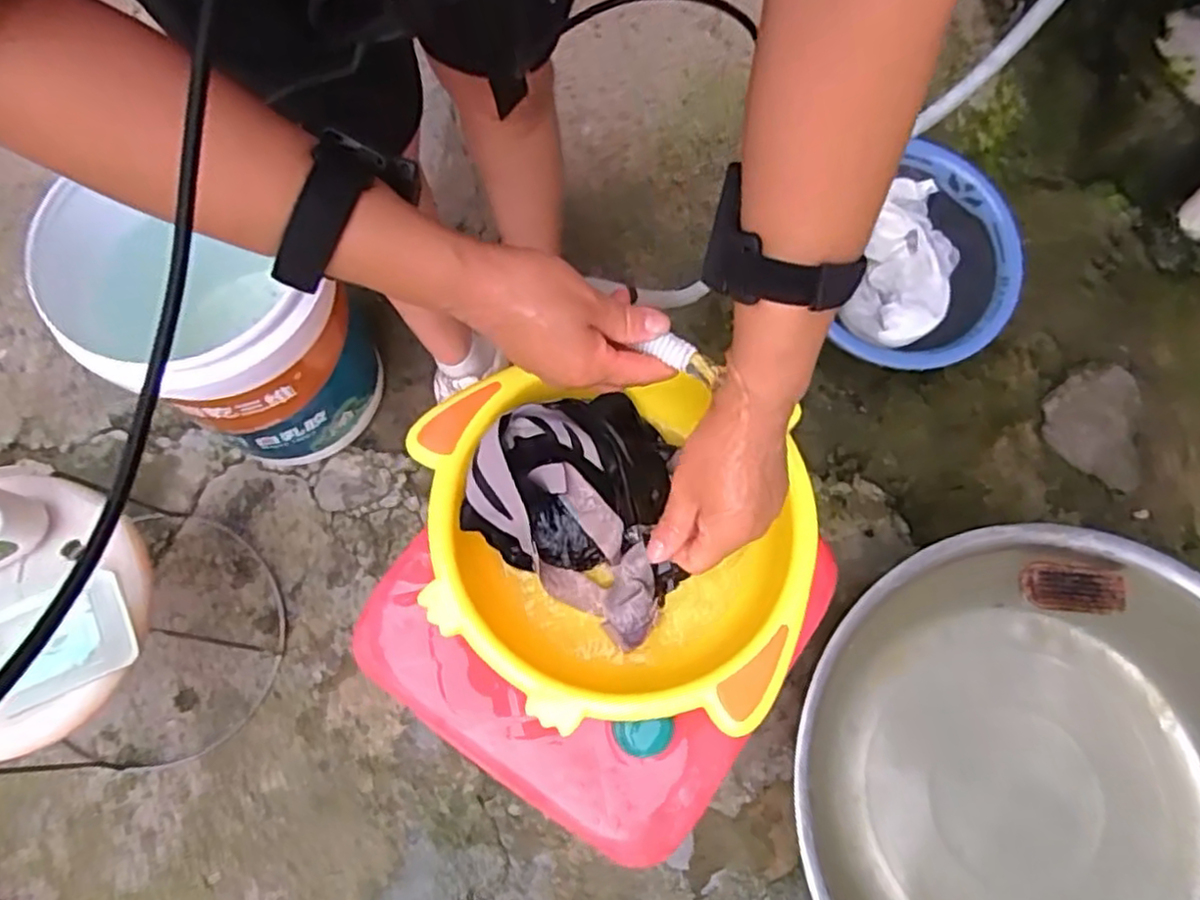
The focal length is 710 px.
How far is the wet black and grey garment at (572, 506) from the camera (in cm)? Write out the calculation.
Opposite edges: (488, 428), (686, 578)
Real size ≈ 17.8 cm
Apparent size = sqrt((686 - 488)^2 + (578 - 428)^2) = 248 px
Distance from the camera = focal length * real size / apparent size = 710 * 17.8 / 248 = 51.0 cm
